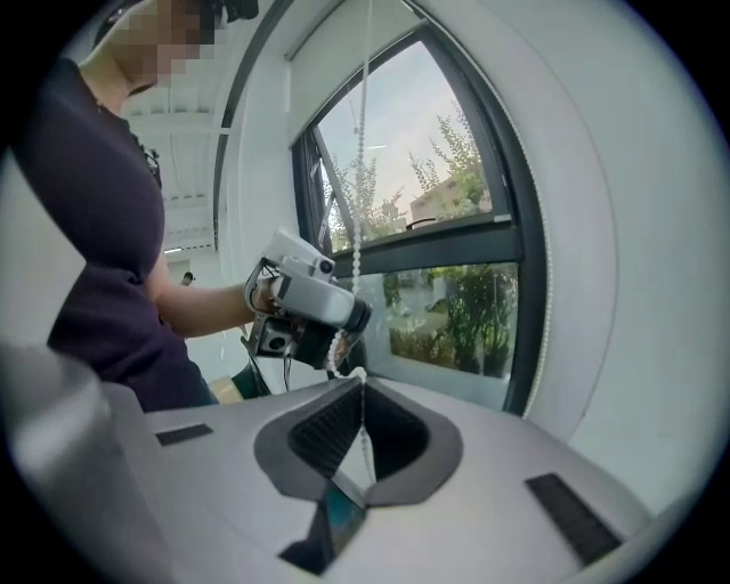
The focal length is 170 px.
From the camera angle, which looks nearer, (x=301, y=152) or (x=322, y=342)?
(x=322, y=342)

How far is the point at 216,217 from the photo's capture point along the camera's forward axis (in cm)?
251.4

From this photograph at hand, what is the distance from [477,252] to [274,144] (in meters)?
0.91

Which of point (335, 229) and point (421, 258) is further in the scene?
point (335, 229)

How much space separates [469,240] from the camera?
0.32m

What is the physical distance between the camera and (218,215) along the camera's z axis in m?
2.37

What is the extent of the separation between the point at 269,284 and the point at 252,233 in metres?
0.54

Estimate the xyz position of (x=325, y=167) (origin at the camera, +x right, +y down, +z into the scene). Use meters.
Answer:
(-0.207, -0.628, 0.725)

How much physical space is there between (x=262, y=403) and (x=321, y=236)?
2.505ft

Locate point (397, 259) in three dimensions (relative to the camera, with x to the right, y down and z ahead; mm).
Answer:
(82, -94, 459)

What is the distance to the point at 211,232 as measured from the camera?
10.143 feet

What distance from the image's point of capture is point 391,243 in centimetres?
45.6

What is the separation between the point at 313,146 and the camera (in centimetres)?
67.4

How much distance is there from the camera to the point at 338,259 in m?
0.63

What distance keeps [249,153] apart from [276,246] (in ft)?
2.40

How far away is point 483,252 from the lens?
0.31 metres

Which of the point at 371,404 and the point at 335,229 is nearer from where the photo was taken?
the point at 371,404

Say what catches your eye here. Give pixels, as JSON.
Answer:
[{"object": "chain", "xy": [357, 226]}]
